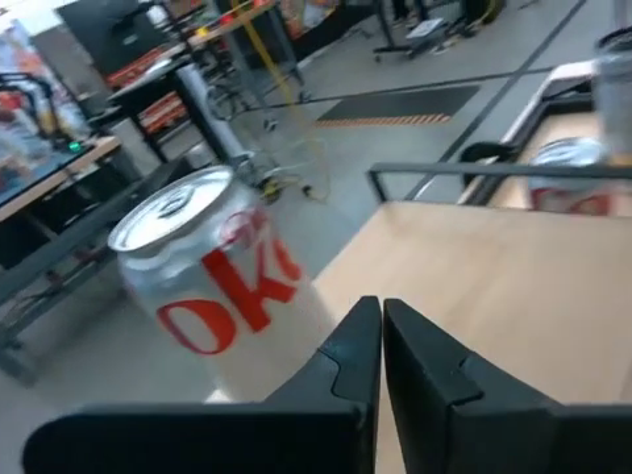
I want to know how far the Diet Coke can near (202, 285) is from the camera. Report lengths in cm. That's 15.6 cm.
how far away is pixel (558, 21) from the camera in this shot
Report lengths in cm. The camera is 313.3 cm from pixel (558, 21).
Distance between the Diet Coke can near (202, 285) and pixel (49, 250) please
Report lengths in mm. Straight line: 2610 mm.
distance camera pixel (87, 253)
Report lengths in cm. I'd estimate 270.2 cm.
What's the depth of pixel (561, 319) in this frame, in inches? It's roughly 7.6 in from the lens.
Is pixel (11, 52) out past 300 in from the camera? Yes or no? No
